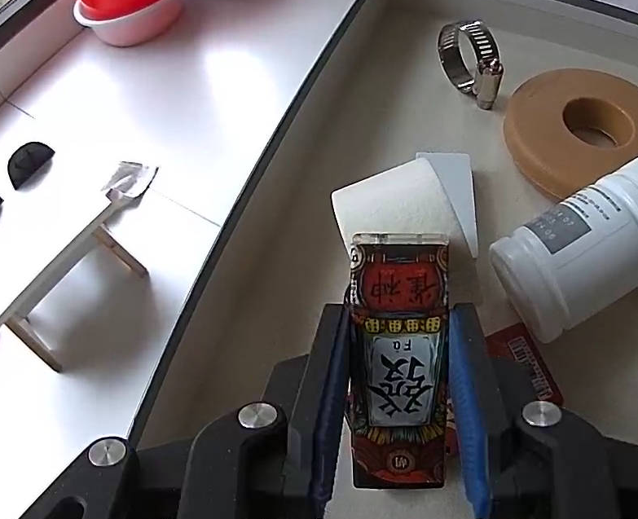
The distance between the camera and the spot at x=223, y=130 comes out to 98 cm.
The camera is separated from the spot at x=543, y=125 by 19 cm.
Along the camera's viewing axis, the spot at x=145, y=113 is 103 cm out.
